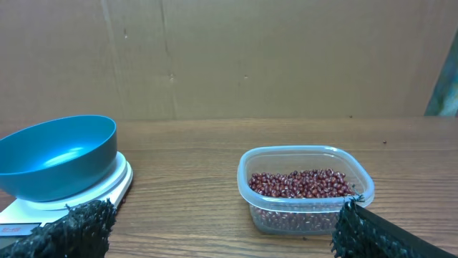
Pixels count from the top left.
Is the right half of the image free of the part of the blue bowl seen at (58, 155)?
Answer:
yes
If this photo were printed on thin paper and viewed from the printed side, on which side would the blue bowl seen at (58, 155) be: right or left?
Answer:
left
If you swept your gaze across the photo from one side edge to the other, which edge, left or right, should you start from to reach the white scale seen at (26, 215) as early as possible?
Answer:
left
